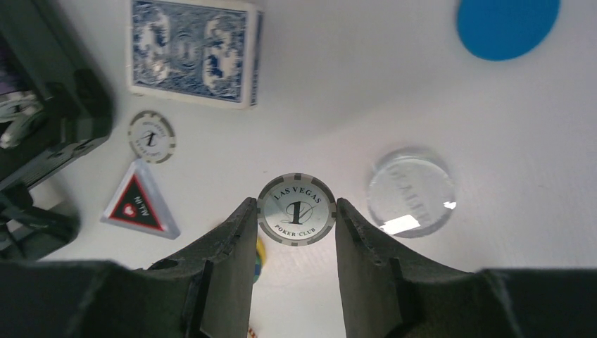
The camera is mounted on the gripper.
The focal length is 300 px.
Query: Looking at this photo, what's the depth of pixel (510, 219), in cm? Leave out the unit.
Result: 20.4
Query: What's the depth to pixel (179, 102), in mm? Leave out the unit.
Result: 226
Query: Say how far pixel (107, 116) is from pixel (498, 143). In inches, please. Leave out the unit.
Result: 10.6
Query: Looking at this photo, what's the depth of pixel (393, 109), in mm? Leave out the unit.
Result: 199
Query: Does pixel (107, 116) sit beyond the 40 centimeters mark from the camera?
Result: No.
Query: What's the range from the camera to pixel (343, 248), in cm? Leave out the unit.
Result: 11.0
